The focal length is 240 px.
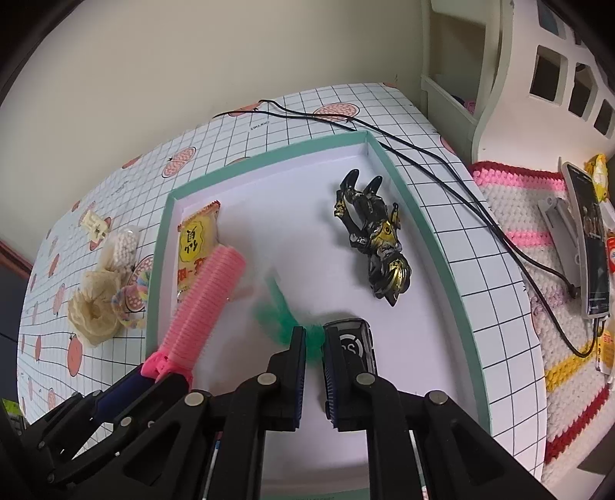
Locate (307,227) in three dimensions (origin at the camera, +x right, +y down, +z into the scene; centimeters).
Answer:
(-0.4, -3.7, 20.2)

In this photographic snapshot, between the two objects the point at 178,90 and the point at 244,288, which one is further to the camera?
the point at 178,90

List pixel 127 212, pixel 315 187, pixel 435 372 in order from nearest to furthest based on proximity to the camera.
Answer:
pixel 435 372 → pixel 315 187 → pixel 127 212

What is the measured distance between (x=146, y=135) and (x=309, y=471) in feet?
2.13

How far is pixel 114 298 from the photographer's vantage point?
0.590 ft

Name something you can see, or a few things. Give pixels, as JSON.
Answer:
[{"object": "black toy car", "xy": [352, 344]}]

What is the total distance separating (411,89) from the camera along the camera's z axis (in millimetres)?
361

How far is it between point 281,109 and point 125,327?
38.4 centimetres

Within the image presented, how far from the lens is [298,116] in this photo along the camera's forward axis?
0.961 ft

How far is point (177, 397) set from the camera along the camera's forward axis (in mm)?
104

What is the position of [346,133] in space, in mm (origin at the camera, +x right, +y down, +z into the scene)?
(36, -140, 210)

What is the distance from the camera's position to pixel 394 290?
0.14m

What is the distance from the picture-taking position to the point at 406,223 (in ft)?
0.60

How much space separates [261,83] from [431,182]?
0.38 m

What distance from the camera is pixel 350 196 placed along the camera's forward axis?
0.570 feet

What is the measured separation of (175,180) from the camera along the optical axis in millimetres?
289

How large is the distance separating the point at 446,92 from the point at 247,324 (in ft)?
1.48

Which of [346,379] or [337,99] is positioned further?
[337,99]
